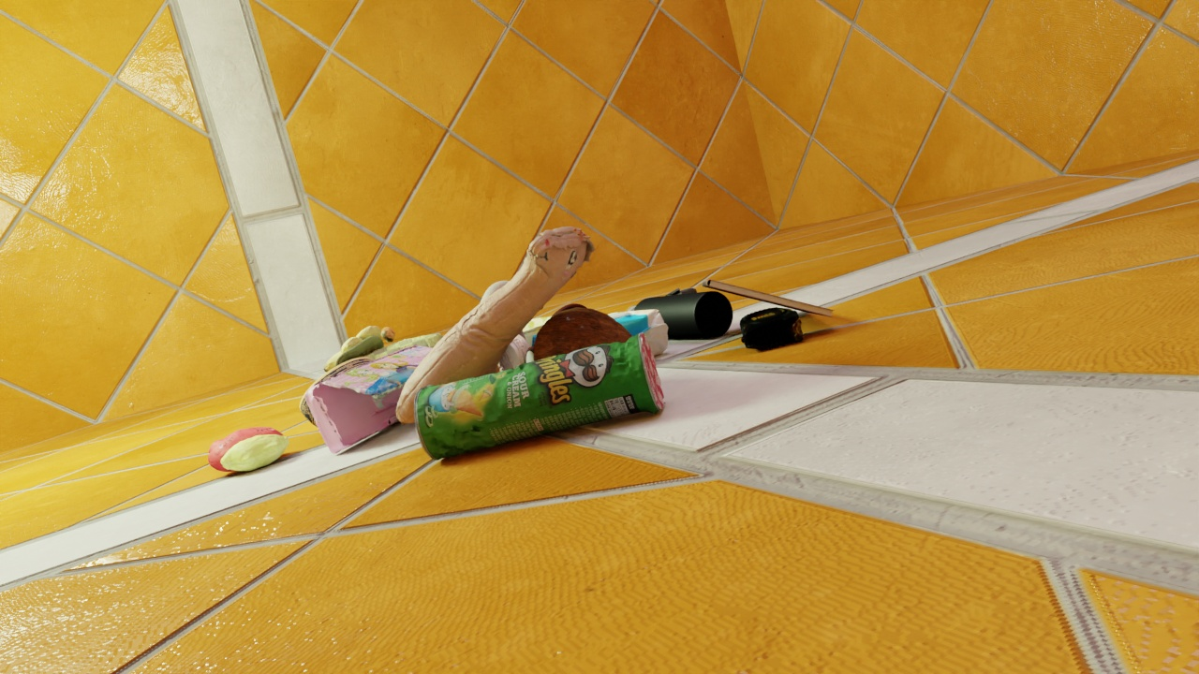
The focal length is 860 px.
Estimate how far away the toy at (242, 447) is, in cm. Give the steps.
Edges: (208, 462), (284, 436)
Real span parallel to the image plane ≈ 9.9 cm
Span in pixels = √((284 - 208)² + (462 - 436)²) = 80 px
Distance = focal length × real span / span in pixels = 860 × 9.9 / 80 = 106.4 cm
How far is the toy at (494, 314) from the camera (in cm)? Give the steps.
Edges: (583, 232), (404, 424)
Real span parallel to the image plane ≈ 26.9 cm
Span in pixels = √((583 - 404)² + (424 - 232)²) = 262 px
Distance = focal length × real span / span in pixels = 860 × 26.9 / 262 = 88.3 cm
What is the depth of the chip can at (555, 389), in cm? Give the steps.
Edges: (416, 430), (658, 373)
Real span parallel to the image plane ≈ 22.8 cm
Span in pixels = √((658 - 416)² + (430 - 373)²) = 249 px
Distance = focal length × real span / span in pixels = 860 × 22.8 / 249 = 78.7 cm
